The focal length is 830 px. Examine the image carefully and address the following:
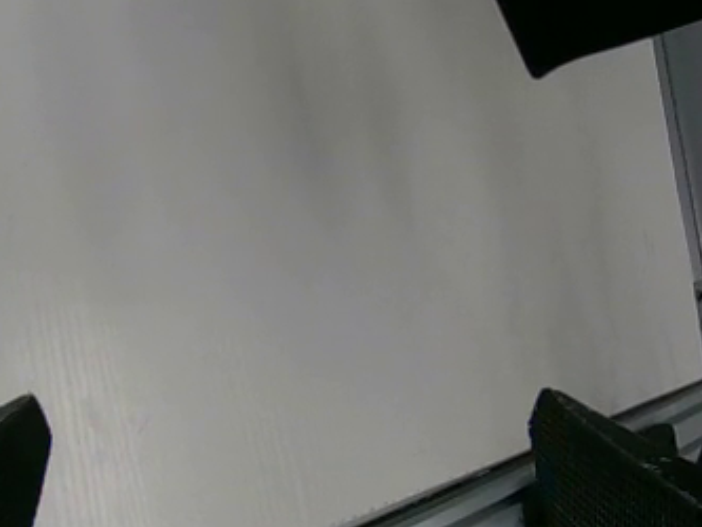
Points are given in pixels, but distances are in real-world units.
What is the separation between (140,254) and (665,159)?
0.55 metres

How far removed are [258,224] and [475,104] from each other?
221mm

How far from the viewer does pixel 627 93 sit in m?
0.75

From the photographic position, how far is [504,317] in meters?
0.60

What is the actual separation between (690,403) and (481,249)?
30.4 cm

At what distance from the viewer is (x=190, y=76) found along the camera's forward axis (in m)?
0.45

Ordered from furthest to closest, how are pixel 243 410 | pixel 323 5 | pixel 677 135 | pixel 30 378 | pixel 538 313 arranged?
pixel 677 135 → pixel 538 313 → pixel 323 5 → pixel 243 410 → pixel 30 378

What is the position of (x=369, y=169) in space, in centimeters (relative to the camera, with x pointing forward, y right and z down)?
(52.9, 1.1, -5.9)

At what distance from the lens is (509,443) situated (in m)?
0.59

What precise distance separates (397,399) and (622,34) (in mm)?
313

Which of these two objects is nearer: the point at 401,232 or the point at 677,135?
the point at 401,232

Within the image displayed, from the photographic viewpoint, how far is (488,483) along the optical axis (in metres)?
0.57

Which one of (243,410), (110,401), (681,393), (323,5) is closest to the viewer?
(110,401)

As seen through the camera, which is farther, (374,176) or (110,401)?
(374,176)

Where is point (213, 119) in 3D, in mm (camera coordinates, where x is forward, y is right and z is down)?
(454, -76, -79)

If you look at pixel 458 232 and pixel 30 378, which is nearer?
pixel 30 378

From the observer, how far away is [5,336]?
36.3 centimetres

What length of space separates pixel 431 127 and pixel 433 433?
206 millimetres

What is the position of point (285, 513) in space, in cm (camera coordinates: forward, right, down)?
(45.3, -3.7, 14.0)

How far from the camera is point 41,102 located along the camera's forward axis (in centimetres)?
38.9

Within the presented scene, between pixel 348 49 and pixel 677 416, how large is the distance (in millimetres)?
452

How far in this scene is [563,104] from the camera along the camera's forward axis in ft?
2.24

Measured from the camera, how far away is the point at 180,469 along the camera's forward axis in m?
0.41
